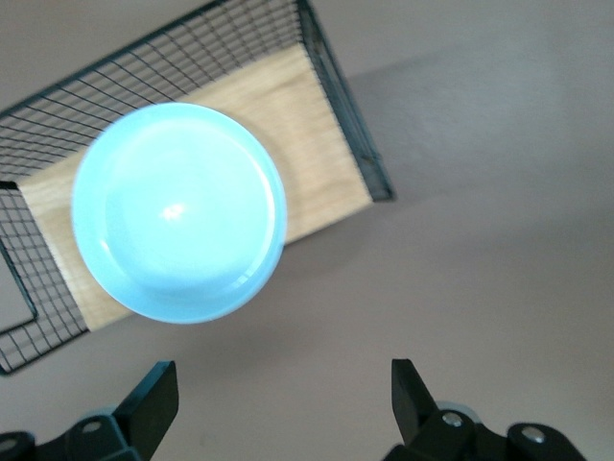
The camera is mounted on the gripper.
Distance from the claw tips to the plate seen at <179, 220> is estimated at 0.207m.
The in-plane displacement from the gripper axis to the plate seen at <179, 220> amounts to 0.102m left and 0.050m up.
